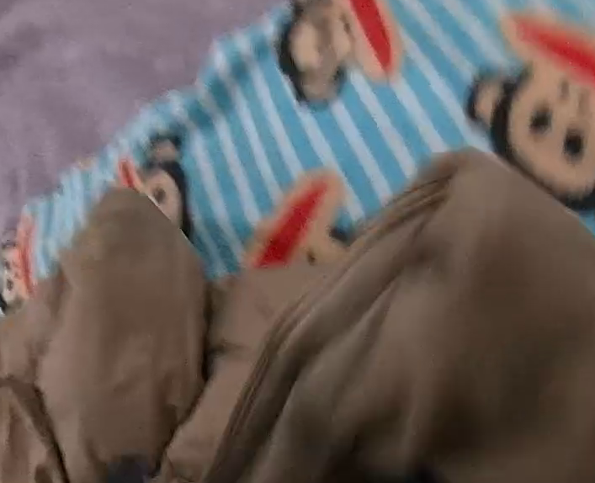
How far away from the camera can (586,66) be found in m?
0.16

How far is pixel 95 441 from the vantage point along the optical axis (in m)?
0.20

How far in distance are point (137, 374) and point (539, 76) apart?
193mm

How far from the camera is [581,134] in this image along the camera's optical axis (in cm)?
16.3

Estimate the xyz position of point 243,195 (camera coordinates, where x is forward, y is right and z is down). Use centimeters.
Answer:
(25.0, -2.6, -2.2)

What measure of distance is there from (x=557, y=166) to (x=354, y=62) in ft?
0.36

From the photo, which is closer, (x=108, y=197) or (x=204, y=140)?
(x=108, y=197)

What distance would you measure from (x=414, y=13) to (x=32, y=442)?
0.28 m

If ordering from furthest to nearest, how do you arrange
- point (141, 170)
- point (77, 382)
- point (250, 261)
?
1. point (141, 170)
2. point (250, 261)
3. point (77, 382)

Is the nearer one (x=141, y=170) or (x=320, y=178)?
(x=320, y=178)

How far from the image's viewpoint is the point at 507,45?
0.607ft

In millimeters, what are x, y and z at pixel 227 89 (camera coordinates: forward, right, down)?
(272, -37, -83)

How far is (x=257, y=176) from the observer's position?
250 mm

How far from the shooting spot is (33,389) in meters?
0.23

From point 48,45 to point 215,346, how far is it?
0.38 m

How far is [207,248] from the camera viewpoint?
0.833 feet

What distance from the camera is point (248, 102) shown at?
26.4cm

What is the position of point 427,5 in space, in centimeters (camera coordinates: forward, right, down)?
(21.1, 5.8, -10.8)

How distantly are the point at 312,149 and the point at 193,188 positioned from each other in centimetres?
6.9

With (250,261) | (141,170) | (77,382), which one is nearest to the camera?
(77,382)

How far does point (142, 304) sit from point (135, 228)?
31 millimetres

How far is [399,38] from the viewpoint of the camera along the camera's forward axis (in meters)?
0.22
